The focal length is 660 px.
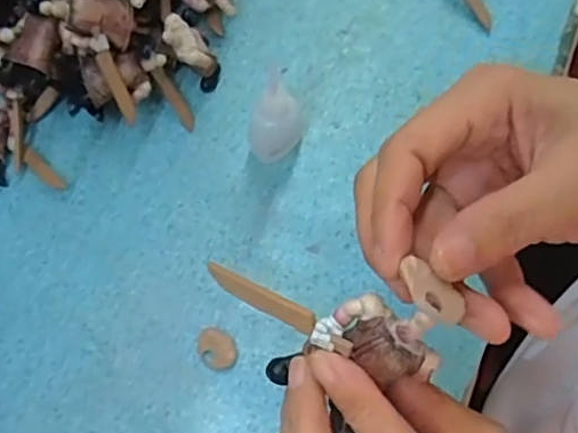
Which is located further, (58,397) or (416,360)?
(58,397)

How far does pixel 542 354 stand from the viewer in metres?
0.464

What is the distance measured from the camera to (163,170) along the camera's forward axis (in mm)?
404

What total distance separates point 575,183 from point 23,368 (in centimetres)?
30.9

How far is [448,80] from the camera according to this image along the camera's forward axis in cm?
42.1

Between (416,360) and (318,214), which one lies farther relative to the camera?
(318,214)

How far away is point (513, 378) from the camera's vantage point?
47.4cm

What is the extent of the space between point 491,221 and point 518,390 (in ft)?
1.012

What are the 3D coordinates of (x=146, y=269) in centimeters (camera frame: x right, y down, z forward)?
(-8.5, 3.1, 38.7)

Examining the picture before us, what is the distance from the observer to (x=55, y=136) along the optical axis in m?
0.410

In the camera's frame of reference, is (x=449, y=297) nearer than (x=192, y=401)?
Yes

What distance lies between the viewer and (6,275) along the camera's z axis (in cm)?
38.5

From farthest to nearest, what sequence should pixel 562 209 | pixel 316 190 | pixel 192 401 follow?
1. pixel 316 190
2. pixel 192 401
3. pixel 562 209

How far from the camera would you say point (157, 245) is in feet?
1.282

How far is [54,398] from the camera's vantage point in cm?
36.7

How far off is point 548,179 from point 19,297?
303 mm

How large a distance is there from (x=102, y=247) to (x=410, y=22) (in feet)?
0.806

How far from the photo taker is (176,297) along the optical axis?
382 millimetres

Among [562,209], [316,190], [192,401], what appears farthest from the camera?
[316,190]

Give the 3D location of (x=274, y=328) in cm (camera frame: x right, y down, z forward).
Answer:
(-0.8, 6.4, 37.6)

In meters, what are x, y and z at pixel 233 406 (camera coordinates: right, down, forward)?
(-0.031, 0.104, 0.361)

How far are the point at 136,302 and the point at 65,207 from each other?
2.96 inches

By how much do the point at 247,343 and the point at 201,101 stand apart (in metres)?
0.156
